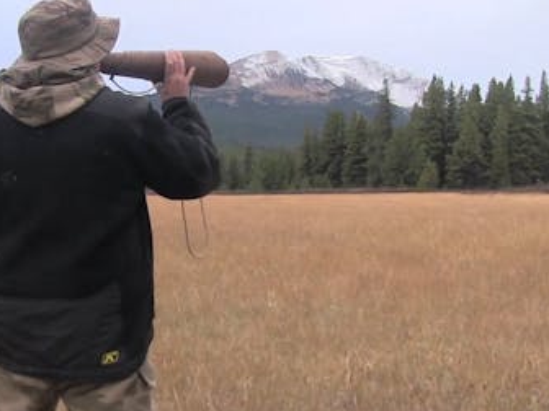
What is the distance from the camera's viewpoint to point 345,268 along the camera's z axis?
13.5m

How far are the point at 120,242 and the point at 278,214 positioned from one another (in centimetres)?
2981

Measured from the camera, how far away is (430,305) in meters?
9.91

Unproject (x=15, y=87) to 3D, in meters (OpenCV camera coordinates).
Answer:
(-0.83, -0.38, 2.63)

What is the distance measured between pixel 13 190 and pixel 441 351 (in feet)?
16.8

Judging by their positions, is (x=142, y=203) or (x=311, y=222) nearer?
(x=142, y=203)

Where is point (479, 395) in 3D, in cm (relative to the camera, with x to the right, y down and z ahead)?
(134, 125, 561)

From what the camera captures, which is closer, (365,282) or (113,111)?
(113,111)

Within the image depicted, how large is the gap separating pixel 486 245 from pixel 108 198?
15.2 meters

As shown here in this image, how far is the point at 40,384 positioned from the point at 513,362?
15.6 feet

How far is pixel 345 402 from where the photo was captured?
5499mm

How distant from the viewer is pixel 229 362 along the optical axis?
22.0 feet

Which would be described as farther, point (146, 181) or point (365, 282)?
point (365, 282)

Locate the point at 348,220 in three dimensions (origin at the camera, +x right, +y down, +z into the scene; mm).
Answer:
(2380, 496, 27126)

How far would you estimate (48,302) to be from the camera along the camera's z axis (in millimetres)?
2736

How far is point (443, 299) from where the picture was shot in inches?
410

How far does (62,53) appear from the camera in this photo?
8.83 feet

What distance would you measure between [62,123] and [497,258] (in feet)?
42.9

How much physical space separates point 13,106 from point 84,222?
0.43 meters

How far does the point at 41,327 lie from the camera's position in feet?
8.96

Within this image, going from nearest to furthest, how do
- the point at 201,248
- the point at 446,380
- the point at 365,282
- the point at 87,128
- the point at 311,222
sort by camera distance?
the point at 87,128 → the point at 446,380 → the point at 365,282 → the point at 201,248 → the point at 311,222

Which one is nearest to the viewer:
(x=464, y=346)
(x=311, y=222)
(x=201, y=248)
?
(x=464, y=346)

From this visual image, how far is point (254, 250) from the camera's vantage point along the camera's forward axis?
16.7 m
